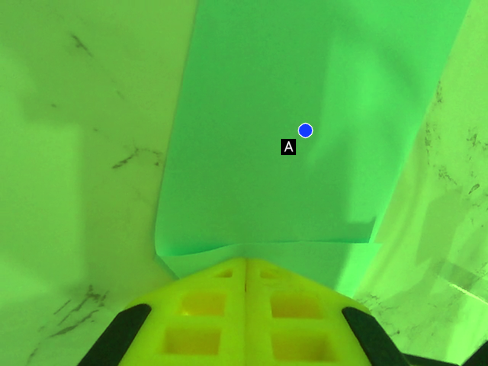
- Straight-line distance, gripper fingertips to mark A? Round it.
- 5 cm
